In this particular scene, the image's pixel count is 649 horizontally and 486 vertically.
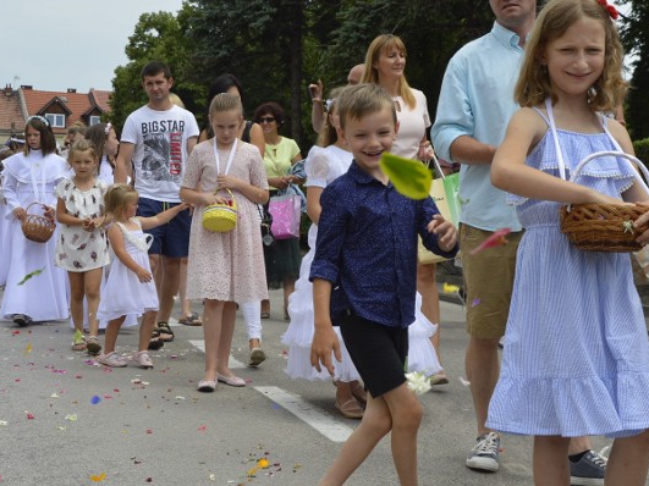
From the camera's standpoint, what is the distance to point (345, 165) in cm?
622

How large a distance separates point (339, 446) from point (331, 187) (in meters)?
1.67

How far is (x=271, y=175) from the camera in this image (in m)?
10.6

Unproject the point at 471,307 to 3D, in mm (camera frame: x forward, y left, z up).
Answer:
(4965, -663, -290)

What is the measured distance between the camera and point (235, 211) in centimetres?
723

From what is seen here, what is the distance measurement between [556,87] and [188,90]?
150ft

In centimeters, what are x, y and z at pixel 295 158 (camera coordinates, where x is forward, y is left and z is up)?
(1097, 30, 85)

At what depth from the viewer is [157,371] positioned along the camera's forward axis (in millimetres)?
7608

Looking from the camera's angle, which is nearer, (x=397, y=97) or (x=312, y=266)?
(x=312, y=266)

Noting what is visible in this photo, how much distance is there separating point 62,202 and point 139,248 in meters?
1.12

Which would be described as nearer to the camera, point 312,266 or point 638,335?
point 638,335

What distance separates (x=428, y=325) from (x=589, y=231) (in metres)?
3.03

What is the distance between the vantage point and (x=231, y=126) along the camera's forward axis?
7333 millimetres

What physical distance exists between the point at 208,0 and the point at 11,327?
92.2ft

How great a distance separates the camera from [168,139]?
911cm

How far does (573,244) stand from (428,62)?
2586cm

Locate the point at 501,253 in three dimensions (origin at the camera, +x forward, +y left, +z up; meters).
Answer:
(4.87, -0.79, -0.05)

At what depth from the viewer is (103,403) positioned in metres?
6.31

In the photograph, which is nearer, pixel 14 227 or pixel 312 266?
pixel 312 266

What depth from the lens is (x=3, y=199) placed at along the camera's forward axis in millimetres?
12184

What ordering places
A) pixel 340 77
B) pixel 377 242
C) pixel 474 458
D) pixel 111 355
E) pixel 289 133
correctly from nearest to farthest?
1. pixel 377 242
2. pixel 474 458
3. pixel 111 355
4. pixel 340 77
5. pixel 289 133

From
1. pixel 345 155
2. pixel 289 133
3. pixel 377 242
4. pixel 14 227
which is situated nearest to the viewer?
pixel 377 242

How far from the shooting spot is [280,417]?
605 cm
